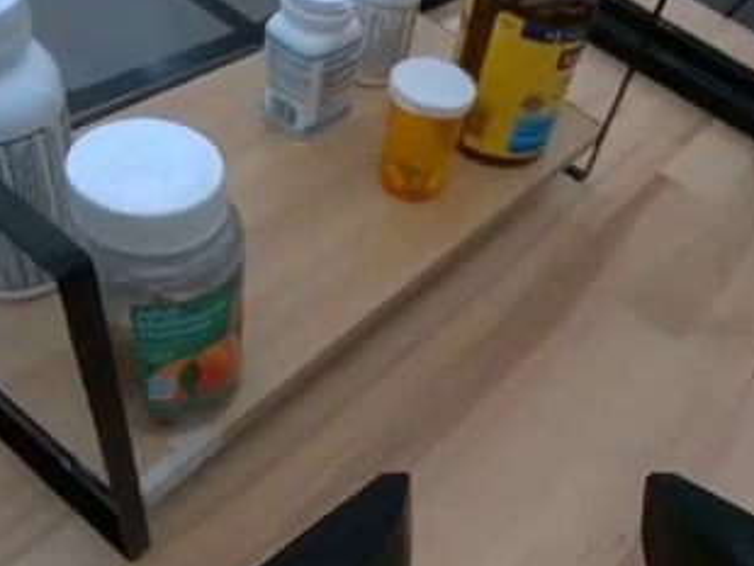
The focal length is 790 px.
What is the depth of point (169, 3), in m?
2.04
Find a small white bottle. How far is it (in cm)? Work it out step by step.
Pixel: (310, 30)
Endpoints: (265, 49), (355, 52)
Apparent size = sqrt((355 - 265)**2 + (52 - 49)**2) = 90 px
True size ~ 4.9 cm
Depth = focal length * true size / apparent size = 790 * 4.9 / 90 = 43.0 cm
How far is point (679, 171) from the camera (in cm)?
62.2
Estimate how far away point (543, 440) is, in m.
0.43
